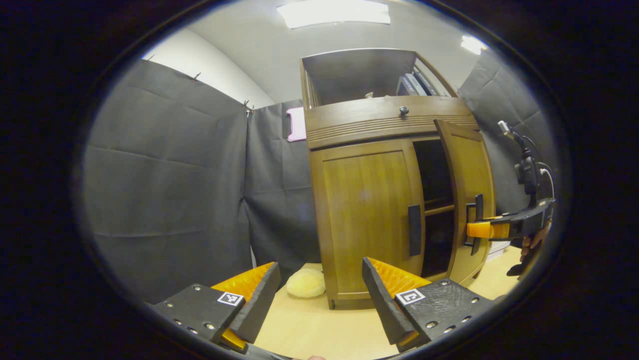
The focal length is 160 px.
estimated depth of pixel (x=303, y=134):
113.2 cm
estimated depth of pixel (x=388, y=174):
38.5 cm
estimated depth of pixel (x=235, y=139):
111.1 cm
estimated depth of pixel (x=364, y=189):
39.8 cm
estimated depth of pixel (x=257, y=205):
106.6 cm
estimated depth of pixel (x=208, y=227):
72.3 cm
